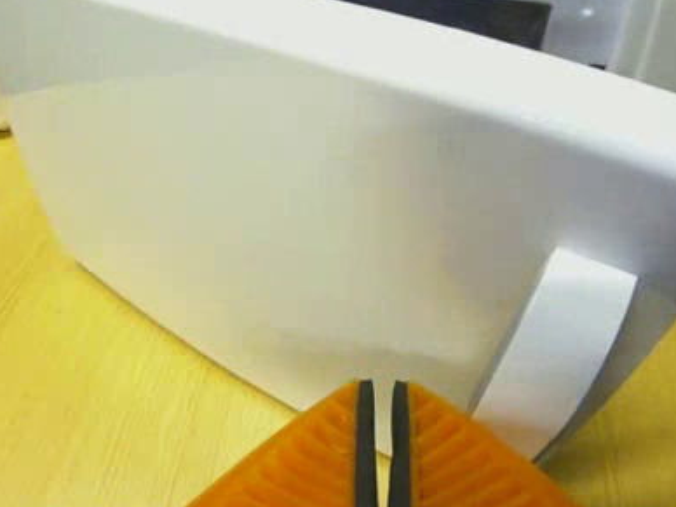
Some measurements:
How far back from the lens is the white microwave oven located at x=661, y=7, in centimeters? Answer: 17.3
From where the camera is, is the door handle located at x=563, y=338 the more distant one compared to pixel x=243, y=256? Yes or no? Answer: No.
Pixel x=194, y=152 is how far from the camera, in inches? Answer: 6.9
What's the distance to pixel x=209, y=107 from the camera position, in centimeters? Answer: 15.5
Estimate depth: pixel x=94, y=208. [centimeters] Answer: 26.6
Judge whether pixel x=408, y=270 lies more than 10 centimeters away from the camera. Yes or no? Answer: Yes.
